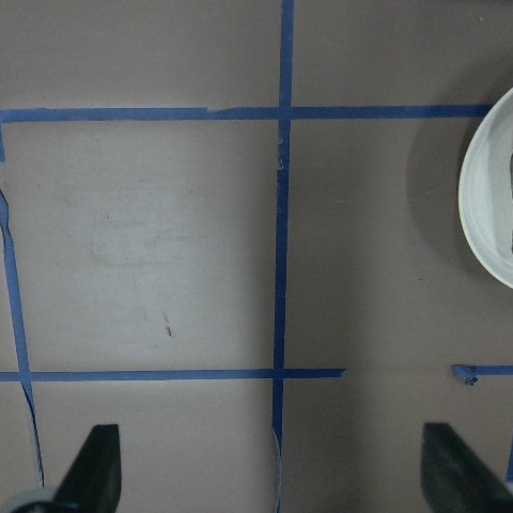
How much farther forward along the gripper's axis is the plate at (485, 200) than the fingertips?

~27.0 cm.

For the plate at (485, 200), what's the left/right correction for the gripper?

20.3 cm right.

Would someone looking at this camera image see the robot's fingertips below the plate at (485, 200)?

Yes.

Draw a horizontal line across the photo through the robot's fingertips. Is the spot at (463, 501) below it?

Yes.

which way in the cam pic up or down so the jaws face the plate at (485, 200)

Up.

